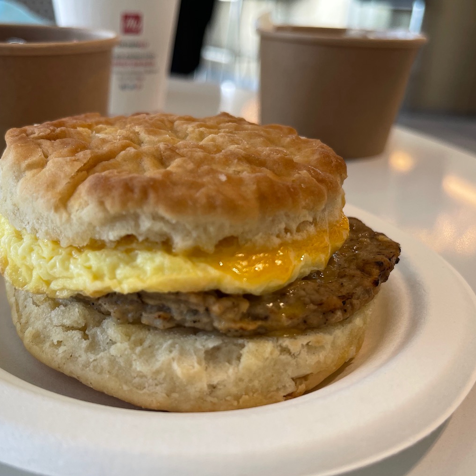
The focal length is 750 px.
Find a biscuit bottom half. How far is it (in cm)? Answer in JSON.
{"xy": [179, 355], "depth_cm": 19.3}
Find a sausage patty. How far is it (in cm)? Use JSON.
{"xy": [270, 307], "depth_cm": 19.3}
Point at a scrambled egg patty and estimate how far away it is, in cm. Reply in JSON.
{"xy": [156, 263], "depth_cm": 18.8}
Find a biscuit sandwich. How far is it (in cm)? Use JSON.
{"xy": [182, 257], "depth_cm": 18.8}
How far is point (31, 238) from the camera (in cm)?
20.8
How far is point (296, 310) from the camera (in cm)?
19.5
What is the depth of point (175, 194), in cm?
18.3
